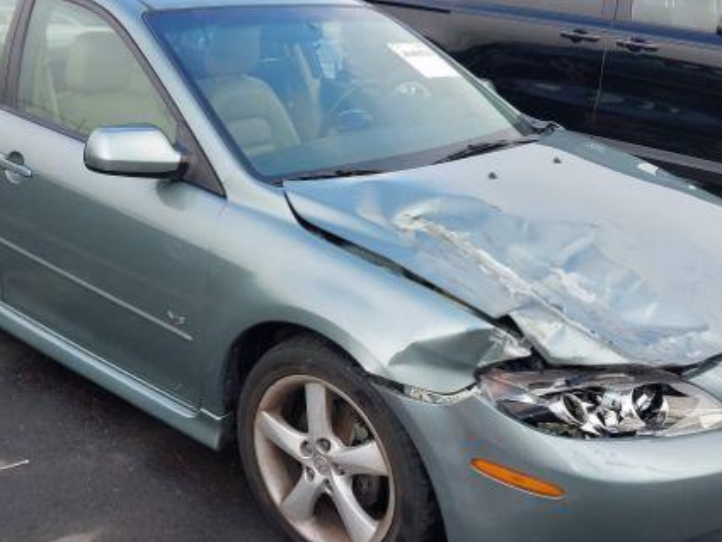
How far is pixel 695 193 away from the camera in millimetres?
3278

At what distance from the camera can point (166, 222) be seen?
9.18ft

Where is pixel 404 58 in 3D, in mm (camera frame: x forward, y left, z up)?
(3599, -173, 847)

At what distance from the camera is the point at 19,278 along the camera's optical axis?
340cm

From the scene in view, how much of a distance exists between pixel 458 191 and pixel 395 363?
786 mm

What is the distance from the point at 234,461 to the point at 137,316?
64 centimetres

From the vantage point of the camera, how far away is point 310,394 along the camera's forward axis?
253 cm

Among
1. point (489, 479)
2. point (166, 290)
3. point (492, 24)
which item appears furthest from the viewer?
point (492, 24)

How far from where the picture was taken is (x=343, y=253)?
8.05ft

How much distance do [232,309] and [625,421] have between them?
113cm

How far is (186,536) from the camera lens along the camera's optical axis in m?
2.79

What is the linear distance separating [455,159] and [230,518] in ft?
4.63

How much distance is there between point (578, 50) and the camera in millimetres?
6315

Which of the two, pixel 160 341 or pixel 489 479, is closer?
pixel 489 479

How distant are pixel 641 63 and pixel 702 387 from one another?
430 cm

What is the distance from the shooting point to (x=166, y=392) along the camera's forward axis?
297cm

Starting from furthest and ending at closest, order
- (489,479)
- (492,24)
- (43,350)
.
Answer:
(492,24) > (43,350) > (489,479)

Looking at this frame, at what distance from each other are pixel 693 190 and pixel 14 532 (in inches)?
103

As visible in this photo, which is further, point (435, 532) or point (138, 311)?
point (138, 311)

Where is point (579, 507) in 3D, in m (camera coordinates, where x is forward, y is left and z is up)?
(2.09, -0.51, -0.55)

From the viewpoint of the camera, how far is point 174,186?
281 cm

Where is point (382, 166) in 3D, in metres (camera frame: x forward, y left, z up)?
(2.94, -0.07, 0.34)

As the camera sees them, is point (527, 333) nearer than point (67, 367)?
Yes
